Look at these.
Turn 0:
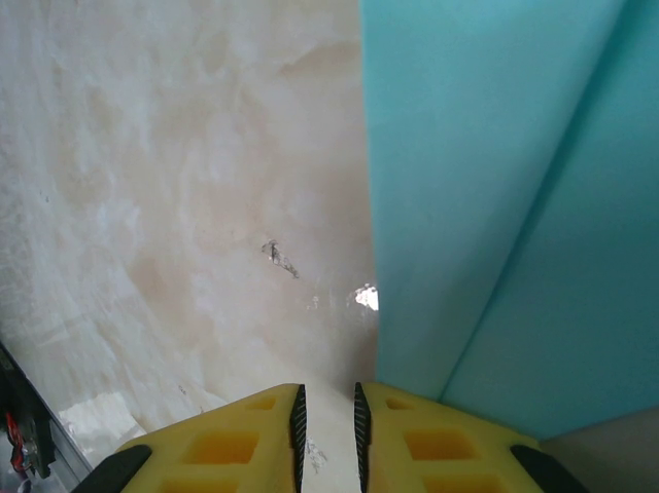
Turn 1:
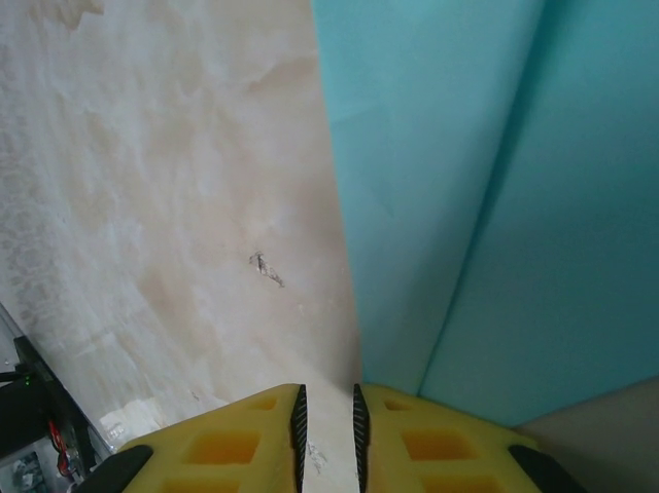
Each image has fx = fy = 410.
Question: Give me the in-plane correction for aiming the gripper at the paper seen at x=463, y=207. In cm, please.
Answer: right by 2.1 and up by 5.0

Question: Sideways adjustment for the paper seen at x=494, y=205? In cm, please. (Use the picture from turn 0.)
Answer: right by 2.7

